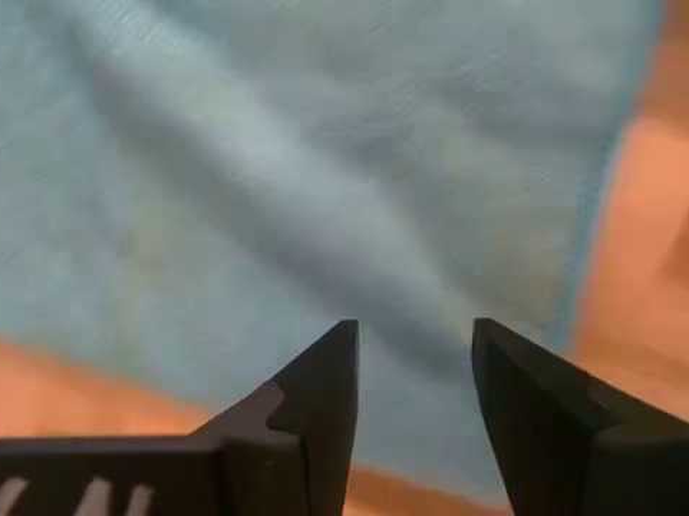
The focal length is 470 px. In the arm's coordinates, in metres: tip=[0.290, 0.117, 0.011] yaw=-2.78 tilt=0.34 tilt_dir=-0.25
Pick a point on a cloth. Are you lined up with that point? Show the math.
Cloth: at (220, 172)
Spot straight below the gripper: (436, 312)
Gap right in the image ≈ -0.066 m
Gap up in the image ≈ 0.039 m
Image right, in the arm's axes = (cos(yaw), sin(yaw)) = (cos(-2.78), sin(-2.78)) = (-0.935, -0.354)
Image up, in the arm's axes = (-sin(yaw), cos(yaw)) = (0.354, -0.935)
Move = gap right * image right + gap up * image up = -0.066 * (-0.935, -0.354) + 0.039 * (0.354, -0.935) = (0.076, -0.013) m
New position = tip + move = (0.290, 0.117) + (0.076, -0.013) = (0.366, 0.104) m
Length of the move = sqrt(0.076^2 + (-0.013)^2) = 0.077 m
Lined up (within 0.02 m)? 0.077 >= 0.02, so no
